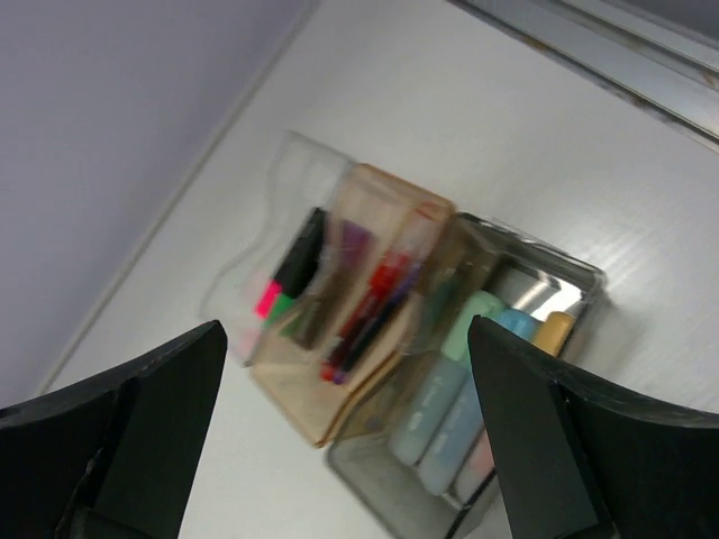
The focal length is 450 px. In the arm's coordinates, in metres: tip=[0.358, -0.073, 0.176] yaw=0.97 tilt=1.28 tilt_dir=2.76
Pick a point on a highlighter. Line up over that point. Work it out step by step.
Highlighter: pixel (553, 334)
Where the gripper would land: (506, 371)
Error right in the image: about 0.036 m
Error up in the image: about 0.014 m
Image right, in the arm's axes = (cos(yaw), sin(yaw)) = (cos(0.97), sin(0.97)) = (0.565, 0.825)
Image up, in the arm's axes = (-sin(yaw), cos(yaw)) = (-0.825, 0.565)
Move = error right * image right + error up * image up = 0.036 * (0.565, 0.825) + 0.014 * (-0.825, 0.565) = (0.009, 0.038) m
New position = tip + move = (0.358, -0.073) + (0.009, 0.038) = (0.367, -0.035) m
Length of the move = sqrt(0.009^2 + 0.038^2) = 0.039 m
Lined up already (within 0.02 m)? 0.039 >= 0.02, so no
